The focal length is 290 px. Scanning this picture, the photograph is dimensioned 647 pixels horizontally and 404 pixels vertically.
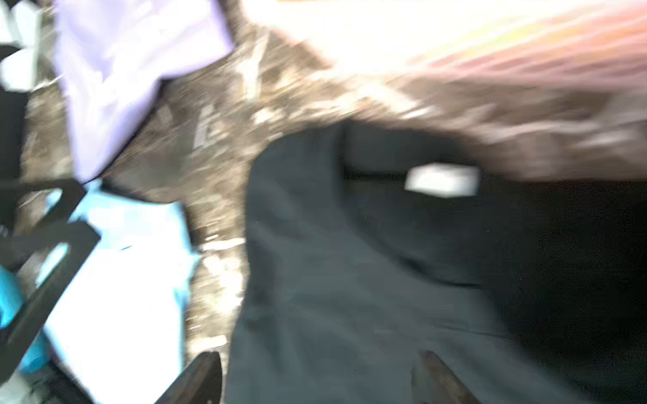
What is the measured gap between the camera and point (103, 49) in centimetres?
31.0

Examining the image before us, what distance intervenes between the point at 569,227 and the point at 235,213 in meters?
0.22

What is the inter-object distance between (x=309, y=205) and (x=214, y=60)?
147mm

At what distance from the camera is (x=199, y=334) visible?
0.864 feet

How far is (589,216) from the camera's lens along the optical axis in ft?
0.47

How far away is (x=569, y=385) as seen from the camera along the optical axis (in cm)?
14.7

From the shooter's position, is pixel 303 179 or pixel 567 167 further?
pixel 303 179

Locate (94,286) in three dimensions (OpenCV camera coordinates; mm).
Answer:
(-279, 96, 341)

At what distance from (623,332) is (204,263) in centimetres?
27.7

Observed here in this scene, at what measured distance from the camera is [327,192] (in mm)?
197

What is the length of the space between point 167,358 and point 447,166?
297 millimetres

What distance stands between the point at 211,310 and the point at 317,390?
116mm

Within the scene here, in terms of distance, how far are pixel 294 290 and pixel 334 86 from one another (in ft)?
0.46

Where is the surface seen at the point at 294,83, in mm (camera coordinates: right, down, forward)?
(-23, -86, 223)

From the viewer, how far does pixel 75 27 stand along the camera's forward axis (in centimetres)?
34.1

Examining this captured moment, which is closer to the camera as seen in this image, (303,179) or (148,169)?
(303,179)

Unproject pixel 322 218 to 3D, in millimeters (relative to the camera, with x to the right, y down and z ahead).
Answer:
(-1, 11, 198)

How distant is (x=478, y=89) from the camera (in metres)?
0.17

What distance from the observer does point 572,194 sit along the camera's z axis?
14.8cm

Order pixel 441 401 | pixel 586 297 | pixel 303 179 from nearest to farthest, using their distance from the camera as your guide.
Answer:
pixel 441 401, pixel 586 297, pixel 303 179

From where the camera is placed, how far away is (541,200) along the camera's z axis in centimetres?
15.3

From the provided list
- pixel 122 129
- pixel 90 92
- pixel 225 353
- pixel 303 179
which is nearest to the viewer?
pixel 303 179

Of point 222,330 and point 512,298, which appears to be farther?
point 222,330
